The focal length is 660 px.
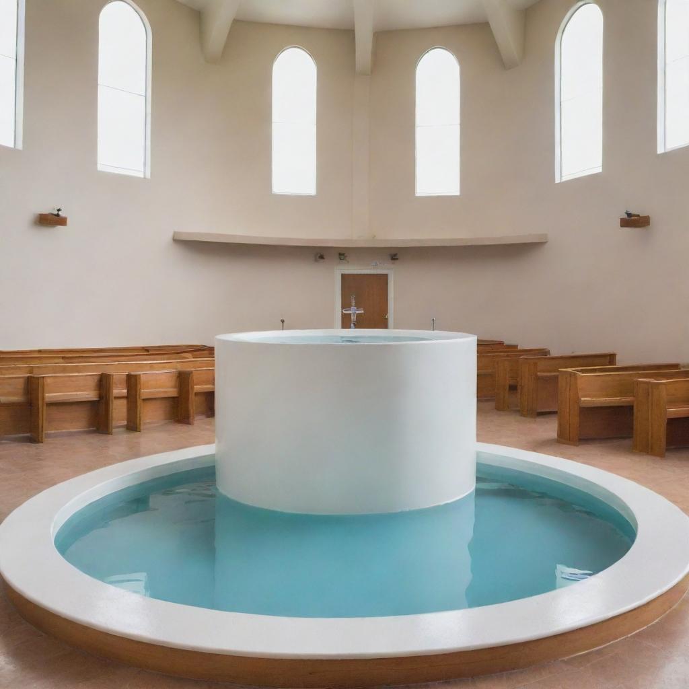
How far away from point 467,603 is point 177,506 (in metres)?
1.93

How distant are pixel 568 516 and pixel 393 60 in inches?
360

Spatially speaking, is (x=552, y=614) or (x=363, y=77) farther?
(x=363, y=77)

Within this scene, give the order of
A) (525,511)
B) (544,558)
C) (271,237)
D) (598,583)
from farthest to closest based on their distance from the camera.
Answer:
(271,237) → (525,511) → (544,558) → (598,583)

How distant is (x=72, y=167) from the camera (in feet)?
29.1

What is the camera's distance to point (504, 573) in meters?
2.80

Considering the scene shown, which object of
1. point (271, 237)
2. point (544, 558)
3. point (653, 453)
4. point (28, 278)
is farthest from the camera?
point (271, 237)

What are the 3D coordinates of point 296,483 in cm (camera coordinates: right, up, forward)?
(-27, -77, 362)

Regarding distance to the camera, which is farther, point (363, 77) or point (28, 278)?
point (363, 77)

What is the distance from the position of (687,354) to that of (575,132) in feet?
12.2

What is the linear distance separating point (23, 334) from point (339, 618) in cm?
758

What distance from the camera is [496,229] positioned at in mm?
10383

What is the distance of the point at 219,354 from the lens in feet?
13.1

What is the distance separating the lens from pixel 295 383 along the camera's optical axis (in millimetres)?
3574

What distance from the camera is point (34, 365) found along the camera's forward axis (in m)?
6.00

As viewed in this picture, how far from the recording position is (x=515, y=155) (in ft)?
33.4

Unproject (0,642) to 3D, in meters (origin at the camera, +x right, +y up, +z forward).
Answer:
(-1.14, -0.99, 2.18)

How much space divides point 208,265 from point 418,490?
7.28m

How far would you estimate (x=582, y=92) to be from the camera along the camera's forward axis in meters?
9.25

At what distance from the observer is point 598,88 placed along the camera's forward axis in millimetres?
8953

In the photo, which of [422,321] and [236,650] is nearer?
[236,650]

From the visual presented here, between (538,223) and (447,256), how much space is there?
160 centimetres

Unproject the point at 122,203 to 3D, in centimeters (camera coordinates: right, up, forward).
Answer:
(-317, 201, 935)
